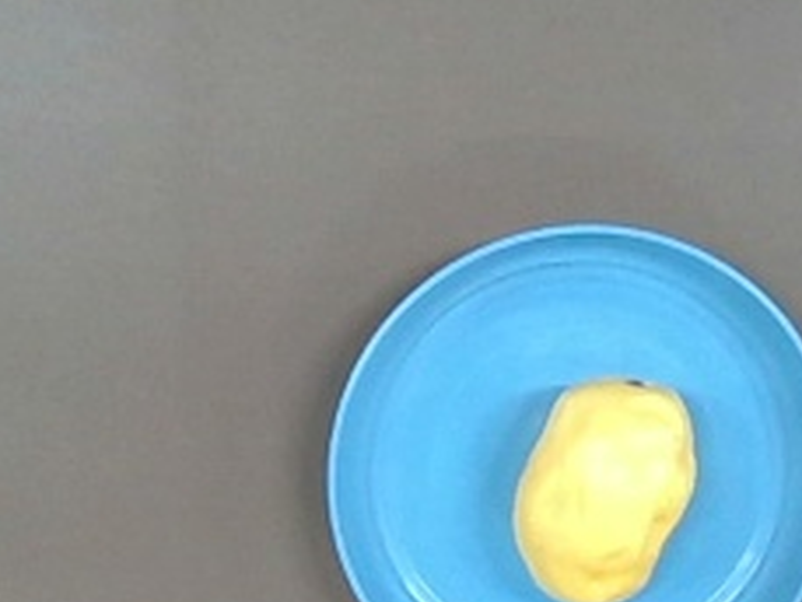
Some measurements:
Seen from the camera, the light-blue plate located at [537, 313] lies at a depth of 53.2 cm.
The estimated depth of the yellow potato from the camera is 49.8 cm.
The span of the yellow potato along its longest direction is 8.8 cm.
